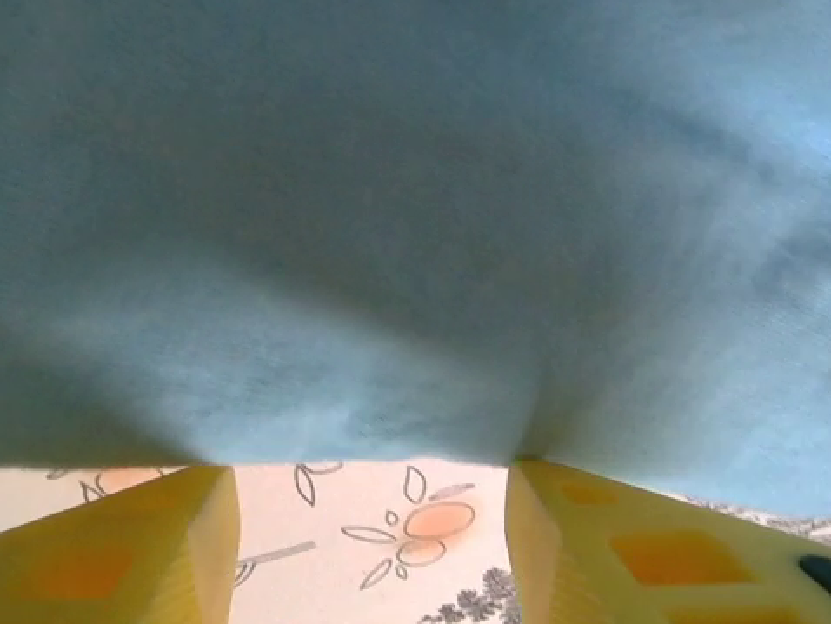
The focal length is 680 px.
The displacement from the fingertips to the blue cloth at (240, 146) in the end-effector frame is 0.014 metres to the left, 0.051 metres up and 0.003 metres back.
